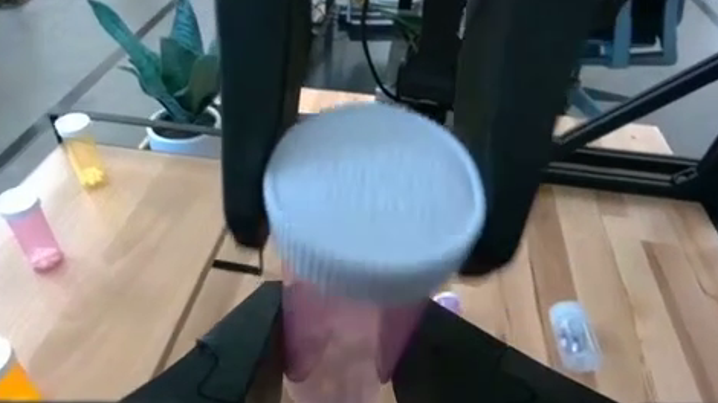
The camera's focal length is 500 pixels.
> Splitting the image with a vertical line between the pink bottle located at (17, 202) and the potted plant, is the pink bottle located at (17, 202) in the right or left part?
left
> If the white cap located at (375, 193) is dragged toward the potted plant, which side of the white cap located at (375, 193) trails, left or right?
right
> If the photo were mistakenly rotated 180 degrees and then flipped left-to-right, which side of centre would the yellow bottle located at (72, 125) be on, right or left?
left
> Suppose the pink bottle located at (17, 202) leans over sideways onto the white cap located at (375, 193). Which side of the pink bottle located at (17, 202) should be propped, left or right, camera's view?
right
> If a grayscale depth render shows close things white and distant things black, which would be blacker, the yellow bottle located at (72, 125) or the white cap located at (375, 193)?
the yellow bottle
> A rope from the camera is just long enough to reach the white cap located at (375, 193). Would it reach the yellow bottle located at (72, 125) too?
no
